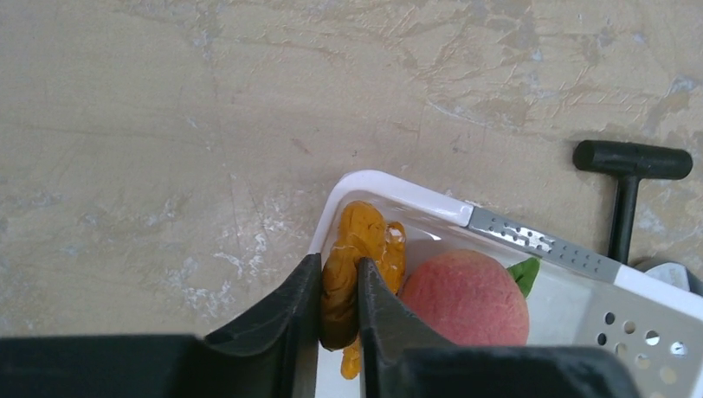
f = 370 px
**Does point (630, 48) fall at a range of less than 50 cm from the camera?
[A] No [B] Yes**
B

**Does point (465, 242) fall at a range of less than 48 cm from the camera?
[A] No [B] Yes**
B

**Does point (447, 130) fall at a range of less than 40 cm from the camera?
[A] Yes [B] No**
A

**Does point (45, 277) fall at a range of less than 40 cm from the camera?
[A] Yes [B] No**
A

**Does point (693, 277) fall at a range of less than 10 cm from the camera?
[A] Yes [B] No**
B

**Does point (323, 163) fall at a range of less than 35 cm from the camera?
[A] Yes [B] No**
A

